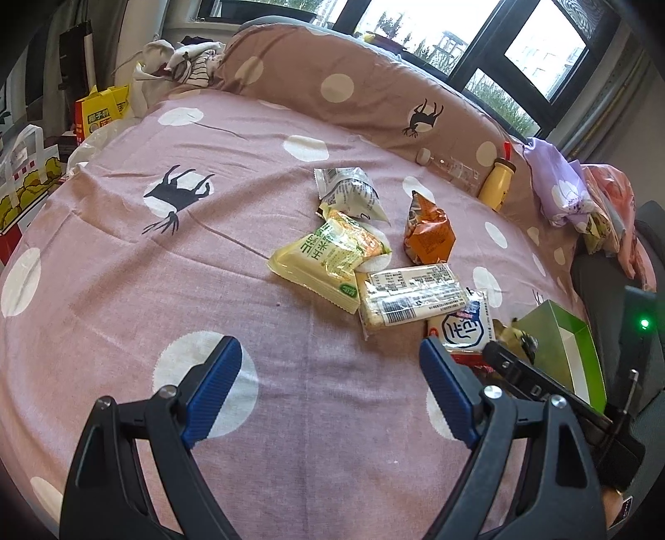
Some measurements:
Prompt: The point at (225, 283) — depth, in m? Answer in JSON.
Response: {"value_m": 0.18}

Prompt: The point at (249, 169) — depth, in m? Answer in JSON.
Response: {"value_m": 0.26}

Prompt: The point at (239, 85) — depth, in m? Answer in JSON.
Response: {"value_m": 0.40}

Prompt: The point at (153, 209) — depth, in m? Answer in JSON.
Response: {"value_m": 0.18}

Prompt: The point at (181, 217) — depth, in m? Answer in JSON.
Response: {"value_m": 0.18}

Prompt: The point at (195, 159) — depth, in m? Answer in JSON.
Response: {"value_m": 0.24}

